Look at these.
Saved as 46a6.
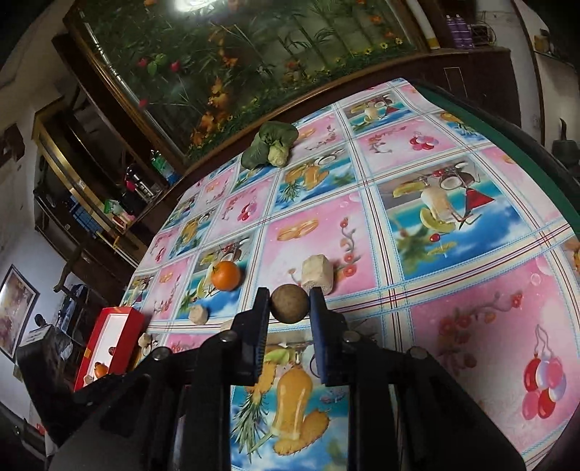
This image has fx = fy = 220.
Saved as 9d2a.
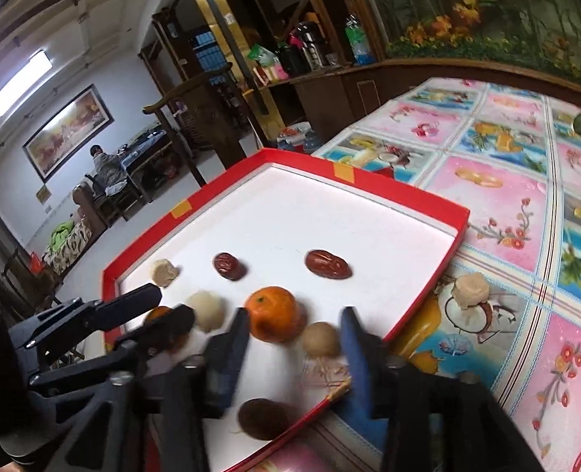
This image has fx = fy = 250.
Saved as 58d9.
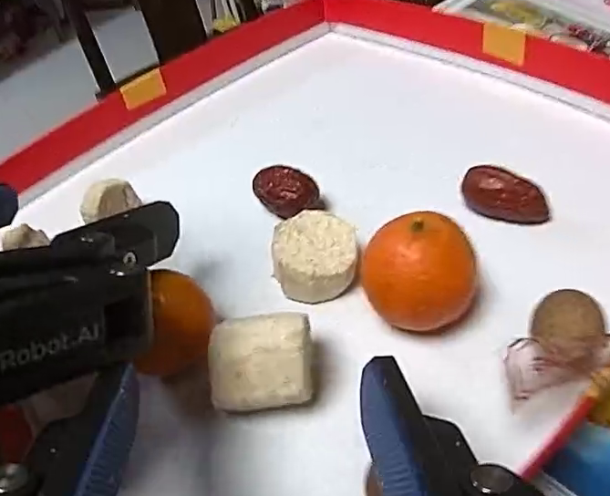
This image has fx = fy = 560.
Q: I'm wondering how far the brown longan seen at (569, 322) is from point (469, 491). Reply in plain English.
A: Point (469, 491) and the brown longan seen at (569, 322) are 72 millimeters apart.
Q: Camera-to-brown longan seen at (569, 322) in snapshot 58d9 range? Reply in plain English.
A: The brown longan seen at (569, 322) in snapshot 58d9 sits 133 millimeters from the camera.
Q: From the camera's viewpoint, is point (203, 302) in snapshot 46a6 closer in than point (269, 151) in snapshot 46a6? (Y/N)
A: Y.
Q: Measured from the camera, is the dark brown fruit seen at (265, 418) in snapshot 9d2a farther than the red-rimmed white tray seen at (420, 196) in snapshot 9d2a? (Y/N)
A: N.
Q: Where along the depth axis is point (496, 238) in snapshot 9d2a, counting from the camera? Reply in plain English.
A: In camera coordinates, point (496, 238) in snapshot 9d2a has a depth of 148 millimeters.
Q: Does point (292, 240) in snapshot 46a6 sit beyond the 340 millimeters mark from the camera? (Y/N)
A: N.
